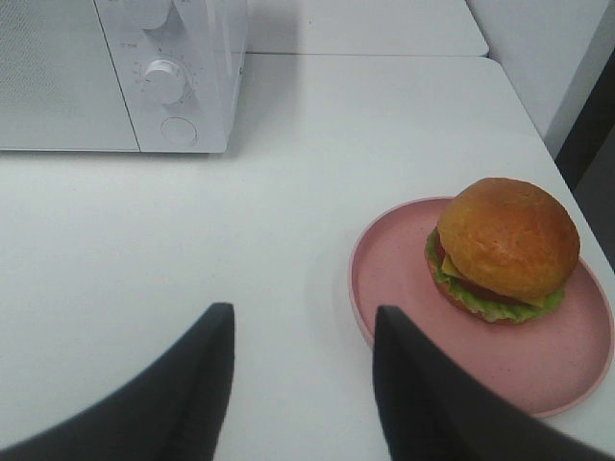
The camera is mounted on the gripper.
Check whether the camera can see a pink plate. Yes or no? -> Yes.
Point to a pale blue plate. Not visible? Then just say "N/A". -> N/A
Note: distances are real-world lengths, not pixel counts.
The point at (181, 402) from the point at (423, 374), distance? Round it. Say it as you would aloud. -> Four centimetres.
